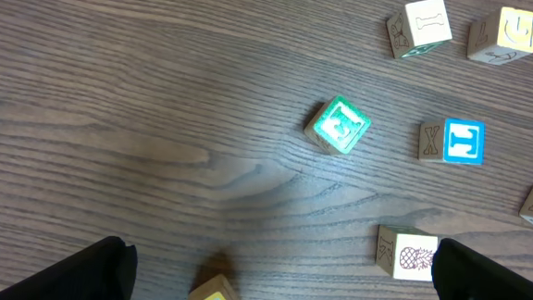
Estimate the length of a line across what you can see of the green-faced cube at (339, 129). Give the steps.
Actual span ~ 3.4 cm
Edge pixels: (317, 111), (356, 142)
Span in pixels = sqrt((356 - 317)**2 + (142 - 111)**2) = 50 px
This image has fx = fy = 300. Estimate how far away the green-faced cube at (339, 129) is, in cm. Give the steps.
Distance = focal length * actual span / span in pixels = 300 * 3.4 / 50 = 20.4 cm
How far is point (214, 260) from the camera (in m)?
0.219
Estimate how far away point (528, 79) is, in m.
0.252
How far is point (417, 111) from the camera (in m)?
0.241
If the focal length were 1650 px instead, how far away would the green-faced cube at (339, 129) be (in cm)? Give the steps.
Distance = focal length * actual span / span in pixels = 1650 * 3.4 / 50 = 112.2 cm
